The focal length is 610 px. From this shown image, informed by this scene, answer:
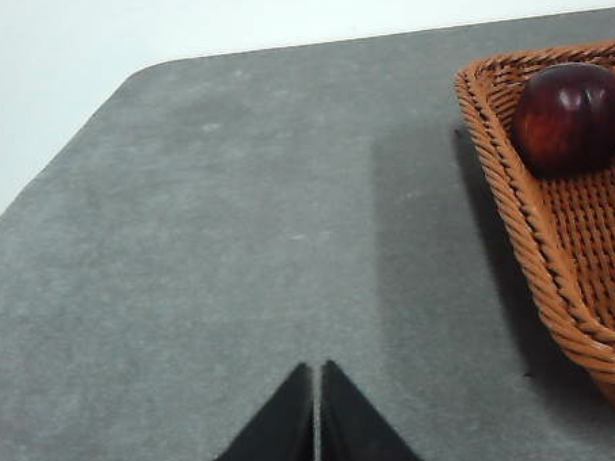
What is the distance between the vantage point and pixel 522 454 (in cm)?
23.1

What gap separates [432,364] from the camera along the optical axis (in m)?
0.275

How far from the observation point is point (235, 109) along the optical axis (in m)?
0.579

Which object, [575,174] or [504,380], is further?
[575,174]

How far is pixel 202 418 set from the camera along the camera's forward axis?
26.9cm

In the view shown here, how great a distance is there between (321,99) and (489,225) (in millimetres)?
257

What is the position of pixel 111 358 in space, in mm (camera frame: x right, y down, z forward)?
(-98, 64, 310)

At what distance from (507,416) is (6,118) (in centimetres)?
73.3

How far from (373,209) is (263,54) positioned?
15.15 inches

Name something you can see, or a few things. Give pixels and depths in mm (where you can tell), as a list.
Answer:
- dark purple fruit (568,115): 338 mm
- wicker basket (579,300)

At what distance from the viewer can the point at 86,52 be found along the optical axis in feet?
2.394

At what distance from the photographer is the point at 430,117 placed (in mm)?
498

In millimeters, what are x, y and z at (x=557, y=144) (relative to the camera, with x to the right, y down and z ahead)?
(141, -49, 345)

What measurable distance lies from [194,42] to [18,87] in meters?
0.229

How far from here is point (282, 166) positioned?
1.515 feet

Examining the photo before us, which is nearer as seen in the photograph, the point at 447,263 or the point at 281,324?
the point at 281,324

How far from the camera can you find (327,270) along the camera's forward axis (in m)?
0.345

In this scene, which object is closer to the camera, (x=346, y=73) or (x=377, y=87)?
(x=377, y=87)
